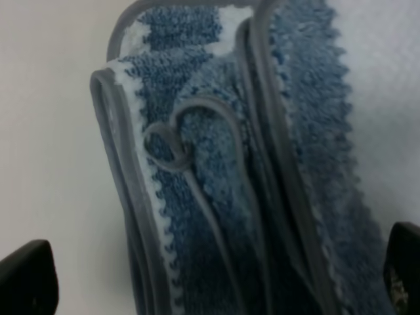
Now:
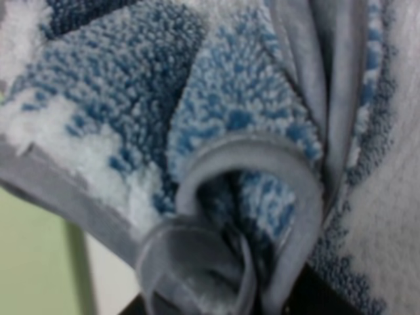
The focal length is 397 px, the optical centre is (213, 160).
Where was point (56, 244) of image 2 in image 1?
out of view
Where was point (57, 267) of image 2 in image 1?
out of view
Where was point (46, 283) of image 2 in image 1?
out of view
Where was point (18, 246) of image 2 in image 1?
out of view
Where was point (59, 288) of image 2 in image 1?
out of view
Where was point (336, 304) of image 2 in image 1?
on the gripper
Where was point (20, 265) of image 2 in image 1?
out of view
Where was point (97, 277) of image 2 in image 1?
out of view
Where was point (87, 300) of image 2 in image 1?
out of view
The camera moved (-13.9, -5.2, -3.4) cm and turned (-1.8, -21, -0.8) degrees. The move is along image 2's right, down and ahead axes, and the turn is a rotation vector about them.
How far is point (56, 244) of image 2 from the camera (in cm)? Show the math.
Same point in image 1: out of view, so can't triangulate
Estimated depth ~ 24.6 cm
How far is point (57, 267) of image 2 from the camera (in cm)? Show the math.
Same point in image 1: out of view, so can't triangulate
Estimated depth ~ 24.7 cm
